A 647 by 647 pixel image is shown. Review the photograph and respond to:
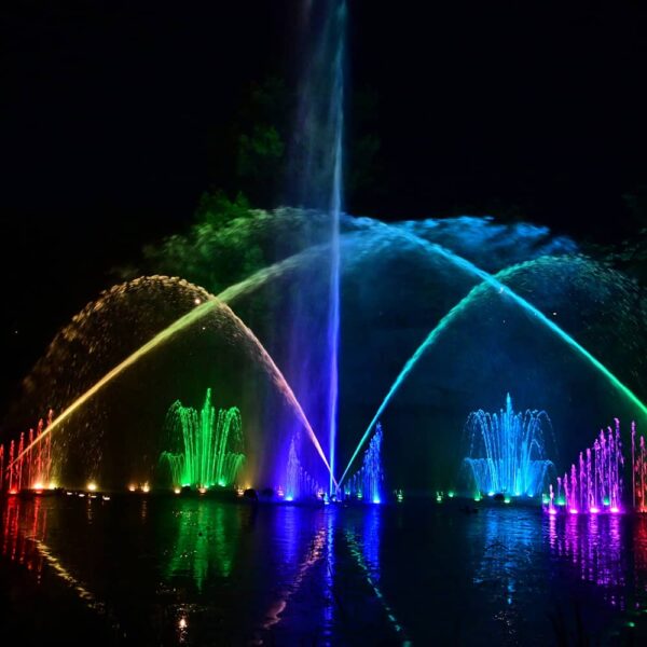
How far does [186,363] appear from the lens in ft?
91.8

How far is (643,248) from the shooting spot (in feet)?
66.4

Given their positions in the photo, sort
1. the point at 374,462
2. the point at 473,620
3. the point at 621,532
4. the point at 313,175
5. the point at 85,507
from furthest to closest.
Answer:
1. the point at 374,462
2. the point at 313,175
3. the point at 85,507
4. the point at 621,532
5. the point at 473,620

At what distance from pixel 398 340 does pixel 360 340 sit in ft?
4.62

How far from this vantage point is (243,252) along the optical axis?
22.8m

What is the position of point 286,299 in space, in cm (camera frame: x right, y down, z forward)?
(-118, -77, 2459)

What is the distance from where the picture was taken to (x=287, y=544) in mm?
11297

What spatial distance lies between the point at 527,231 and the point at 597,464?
8.73m

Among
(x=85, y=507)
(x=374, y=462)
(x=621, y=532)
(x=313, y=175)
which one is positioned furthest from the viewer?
(x=374, y=462)

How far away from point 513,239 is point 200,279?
10.2m

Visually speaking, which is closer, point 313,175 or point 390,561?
point 390,561

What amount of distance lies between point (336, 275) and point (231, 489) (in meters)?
7.25

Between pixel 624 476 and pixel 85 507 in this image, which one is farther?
pixel 624 476

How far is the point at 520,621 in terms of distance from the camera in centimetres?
686

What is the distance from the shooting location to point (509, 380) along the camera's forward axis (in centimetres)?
2914

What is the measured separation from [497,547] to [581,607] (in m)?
3.99

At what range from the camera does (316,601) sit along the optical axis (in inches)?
294

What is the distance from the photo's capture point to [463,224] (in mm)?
25375

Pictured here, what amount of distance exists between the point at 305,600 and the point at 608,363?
20.5 m

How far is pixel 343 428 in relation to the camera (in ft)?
95.0

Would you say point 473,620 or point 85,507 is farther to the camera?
point 85,507

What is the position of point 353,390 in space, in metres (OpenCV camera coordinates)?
(1.11, 2.52, 29.05)

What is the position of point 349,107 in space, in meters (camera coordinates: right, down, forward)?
(0.86, -7.01, 25.17)
